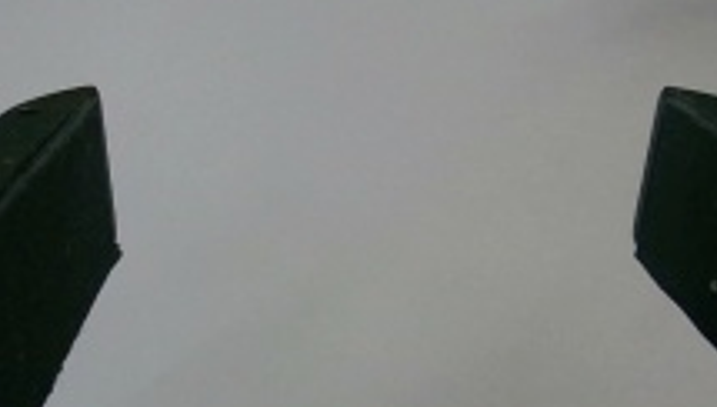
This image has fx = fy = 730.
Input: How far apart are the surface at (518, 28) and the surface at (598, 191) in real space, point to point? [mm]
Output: Approximately 122mm.
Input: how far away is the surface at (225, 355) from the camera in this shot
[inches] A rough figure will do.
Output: Roughly 9in from the viewpoint.
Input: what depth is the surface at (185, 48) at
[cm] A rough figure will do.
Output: Somewhere near 35cm.
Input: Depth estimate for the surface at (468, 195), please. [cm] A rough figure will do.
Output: About 27cm from the camera.
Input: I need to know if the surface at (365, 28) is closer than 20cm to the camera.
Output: no
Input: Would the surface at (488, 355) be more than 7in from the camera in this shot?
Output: yes
